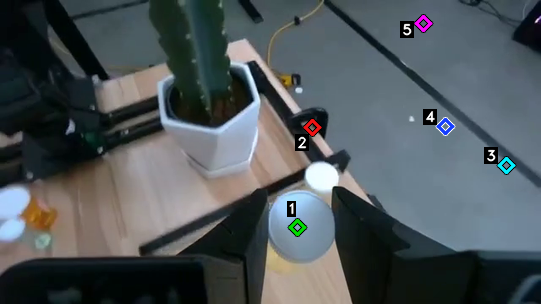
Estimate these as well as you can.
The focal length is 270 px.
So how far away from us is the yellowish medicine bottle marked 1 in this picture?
9.9 cm

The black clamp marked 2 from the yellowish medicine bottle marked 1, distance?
41.0 cm

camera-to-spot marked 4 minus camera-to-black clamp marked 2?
105.9 cm

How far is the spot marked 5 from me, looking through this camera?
211.3 cm

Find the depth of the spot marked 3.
141.5 cm

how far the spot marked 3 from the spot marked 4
35.0 cm

